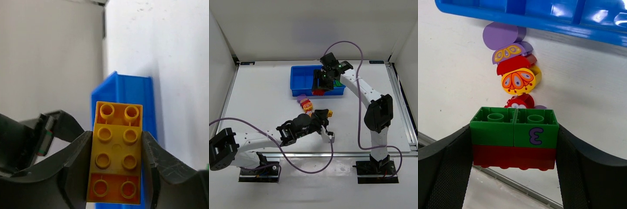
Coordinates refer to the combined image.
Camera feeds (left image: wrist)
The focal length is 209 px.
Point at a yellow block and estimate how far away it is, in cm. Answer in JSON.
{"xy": [116, 152], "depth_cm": 12.8}
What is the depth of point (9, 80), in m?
0.64
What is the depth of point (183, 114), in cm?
35.8
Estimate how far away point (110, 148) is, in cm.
12.9
